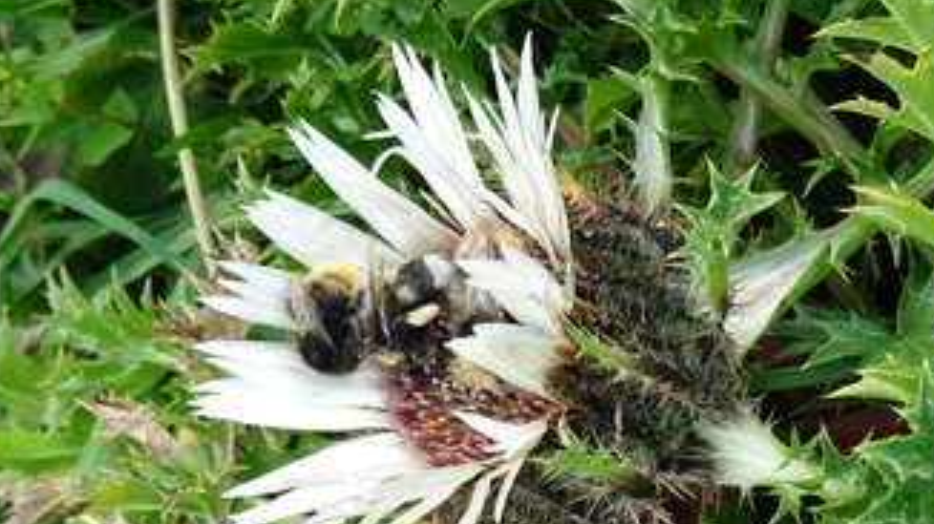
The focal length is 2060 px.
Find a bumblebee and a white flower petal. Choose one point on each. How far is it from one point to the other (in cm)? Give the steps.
Bumblebee: at (376, 316), depth: about 21.7 cm
White flower petal: at (525, 156), depth: about 21.4 cm
Difference across the image: about 2.3 cm
Depth difference = 21.7 - 21.4 = 0.3 cm
Total distance = sqrt(difference across the image^2 + depth difference^2) = sqrt(2.3^2 + 0.3^2) = 2.3 cm
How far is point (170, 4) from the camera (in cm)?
29.3
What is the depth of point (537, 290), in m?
0.205
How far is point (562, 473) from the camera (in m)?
0.210
